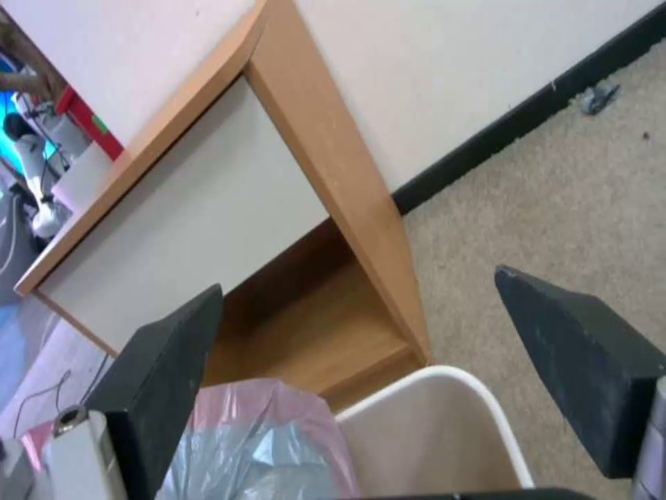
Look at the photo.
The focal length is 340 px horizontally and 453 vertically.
[request] Please tell me the depth of the spot at pixel <440, 108> as seen from the camera. In inches, please. Leave out the unit.
[reply] 28.5
[request] Which one is more in the foreground, the spot at pixel <339, 24> or the spot at pixel <557, 456>?
[reply] spot at pixel <557, 456>
[request] Give me the range from the camera to the spot at pixel <159, 251>. In inches, please. Leave out the unit.
[reply] 16.7
[request] Compute the depth of the spot at pixel <259, 292> in camera coordinates. In inches, please. Leave out the unit.
[reply] 32.5
[request] Hey, which is nearer the camera, the spot at pixel <146, 189> or the spot at pixel <351, 155>?
[reply] spot at pixel <146, 189>
